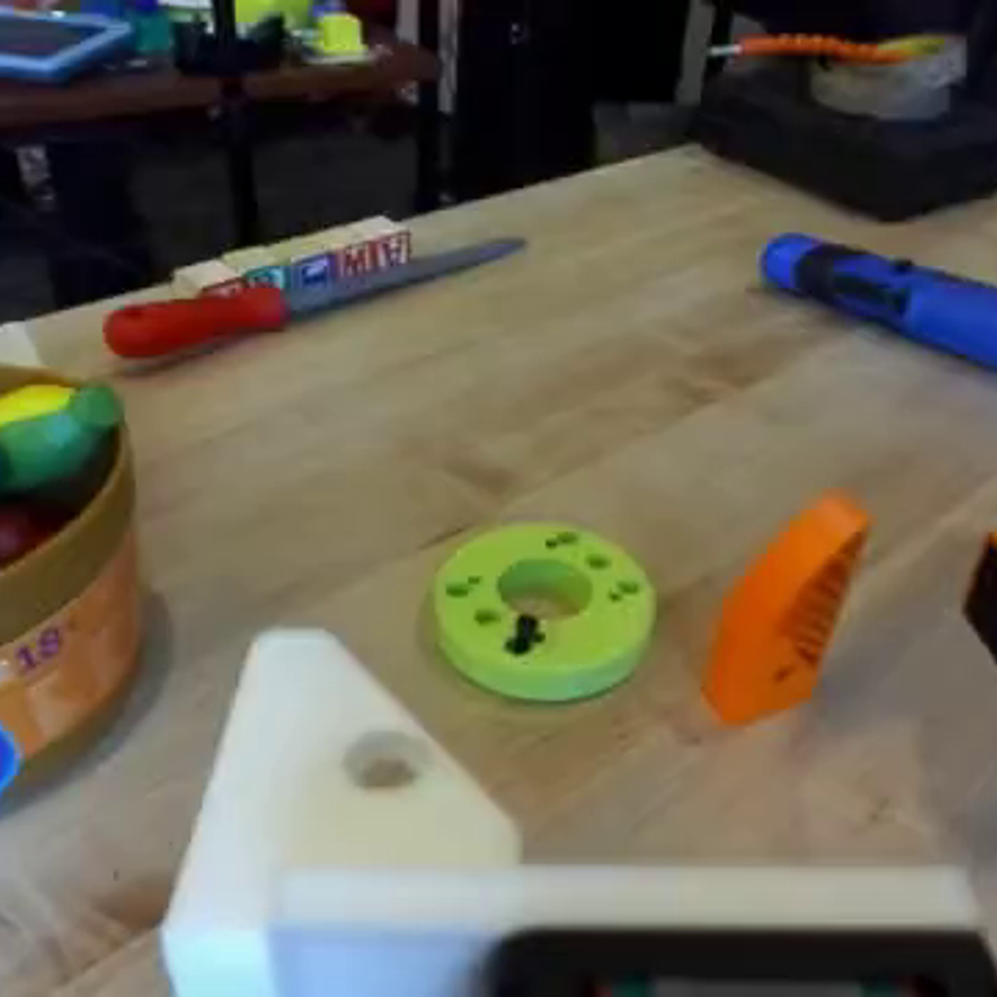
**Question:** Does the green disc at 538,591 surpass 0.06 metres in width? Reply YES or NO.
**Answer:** YES

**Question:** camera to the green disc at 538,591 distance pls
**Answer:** 0.417 metres

